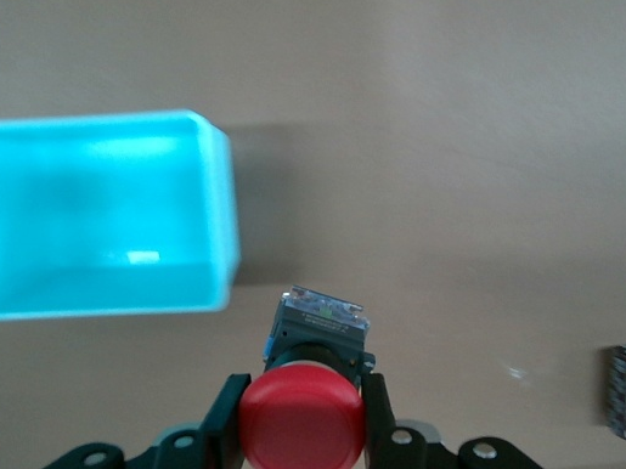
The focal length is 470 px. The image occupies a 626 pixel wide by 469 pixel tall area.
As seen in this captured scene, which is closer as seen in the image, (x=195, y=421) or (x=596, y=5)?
(x=596, y=5)

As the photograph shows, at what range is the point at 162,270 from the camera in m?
0.326

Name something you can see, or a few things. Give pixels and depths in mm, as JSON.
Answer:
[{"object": "red button", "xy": [303, 427], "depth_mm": 133}]

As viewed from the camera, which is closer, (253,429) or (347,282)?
(253,429)

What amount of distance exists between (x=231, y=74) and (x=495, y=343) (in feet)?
0.852

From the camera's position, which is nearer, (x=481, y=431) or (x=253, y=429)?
(x=253, y=429)

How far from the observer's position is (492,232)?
317 millimetres

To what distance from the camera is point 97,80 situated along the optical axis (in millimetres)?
310

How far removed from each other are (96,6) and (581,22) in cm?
30.9

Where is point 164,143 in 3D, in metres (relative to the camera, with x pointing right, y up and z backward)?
(-0.098, 0.060, -0.316)

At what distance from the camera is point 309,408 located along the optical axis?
0.132 m

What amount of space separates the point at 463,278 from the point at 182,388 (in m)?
0.219

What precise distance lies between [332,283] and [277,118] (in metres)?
0.119

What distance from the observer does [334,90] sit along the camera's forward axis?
0.303m

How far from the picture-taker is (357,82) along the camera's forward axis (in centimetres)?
30.2

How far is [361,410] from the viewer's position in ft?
0.447

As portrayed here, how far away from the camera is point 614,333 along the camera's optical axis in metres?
0.327

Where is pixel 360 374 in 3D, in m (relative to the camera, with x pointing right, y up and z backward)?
(0.018, -0.052, -0.176)
